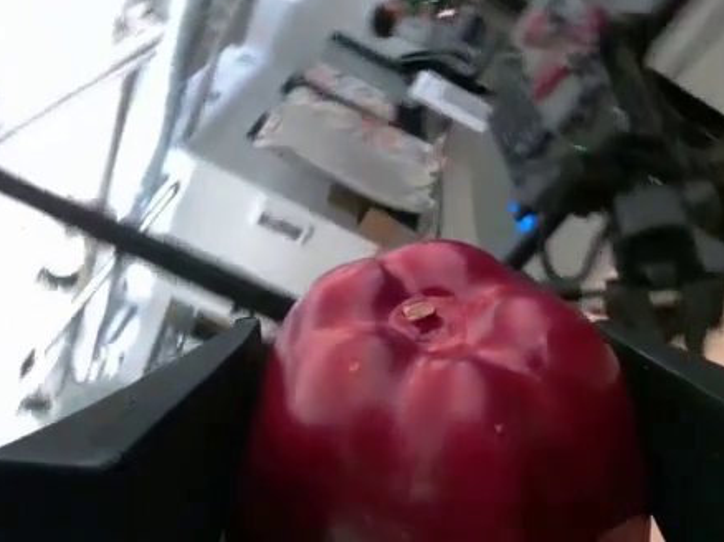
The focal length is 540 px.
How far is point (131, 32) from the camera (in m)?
4.11
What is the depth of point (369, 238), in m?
5.11
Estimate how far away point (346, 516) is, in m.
0.07
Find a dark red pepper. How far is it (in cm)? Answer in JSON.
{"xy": [437, 394], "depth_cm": 7.3}
